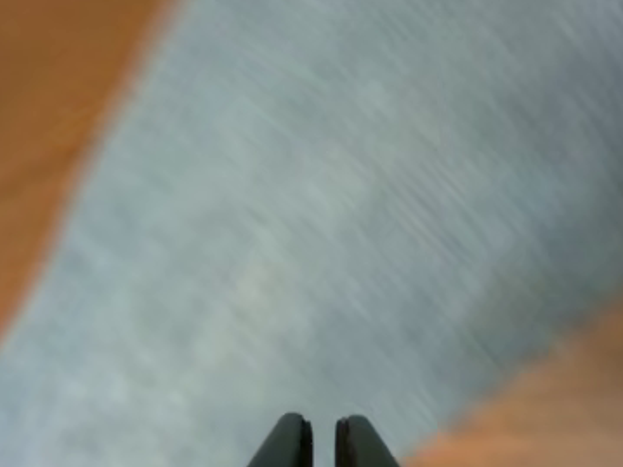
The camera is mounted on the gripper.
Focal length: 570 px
(1) Does the spot at pixel <264, 63> sit beyond the 100mm mark from the camera?
Solution: yes
(2) quick check: the spot at pixel <585, 9> or the spot at pixel <426, 403> closer to cam? Use a full sentence.
Solution: Of the spot at pixel <585, 9> and the spot at pixel <426, 403>, the one in front from the camera's view is the spot at pixel <585, 9>.
(3) Estimate how far from the lens the spot at pixel <143, 101> is. Use a full sentence.
Solution: The estimated depth of the spot at pixel <143, 101> from the camera is 222mm.
(4) Distance of the spot at pixel <264, 63> relative to the spot at pixel <604, 66>? Use a full sentence.
Solution: The vector from the spot at pixel <604, 66> to the spot at pixel <264, 63> has a length of 101mm.
